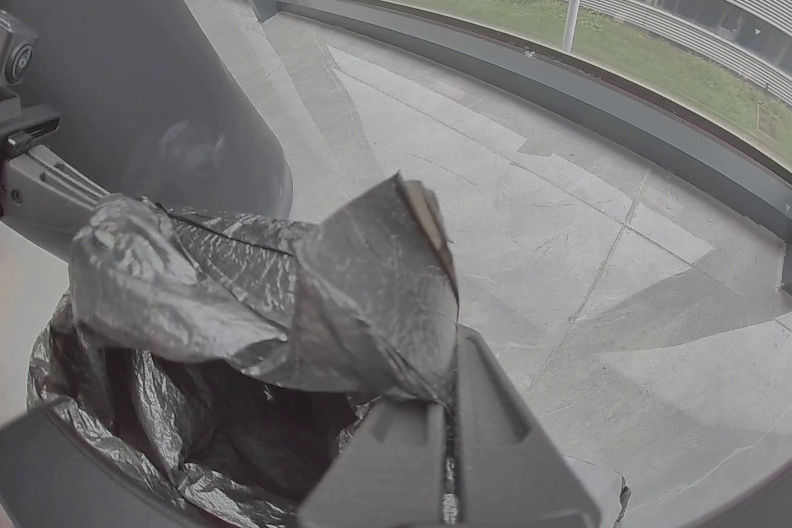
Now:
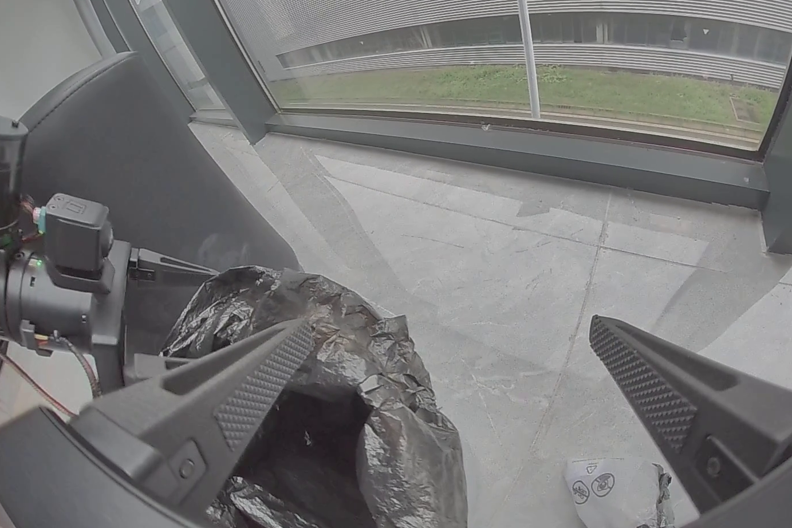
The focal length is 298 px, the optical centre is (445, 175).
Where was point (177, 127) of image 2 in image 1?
out of view
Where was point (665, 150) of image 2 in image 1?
[718, 143]
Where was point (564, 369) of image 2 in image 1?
[555, 350]
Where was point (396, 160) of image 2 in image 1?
[416, 66]
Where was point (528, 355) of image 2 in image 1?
[521, 325]
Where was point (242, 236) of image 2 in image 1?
[220, 127]
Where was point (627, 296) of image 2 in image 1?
[639, 289]
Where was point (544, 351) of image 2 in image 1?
[540, 326]
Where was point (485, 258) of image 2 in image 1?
[498, 203]
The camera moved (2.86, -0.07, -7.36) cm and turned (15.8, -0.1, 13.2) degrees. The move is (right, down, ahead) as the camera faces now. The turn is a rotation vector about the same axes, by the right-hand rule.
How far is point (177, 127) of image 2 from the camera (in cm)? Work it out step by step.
Match in image 1: out of view, so can't triangulate
Depth by eye ≈ 28.7 cm
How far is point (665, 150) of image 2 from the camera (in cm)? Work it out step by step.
Match in image 1: (718, 143)
Lens distortion: too large to triangulate
Depth by eye ≈ 43.4 cm
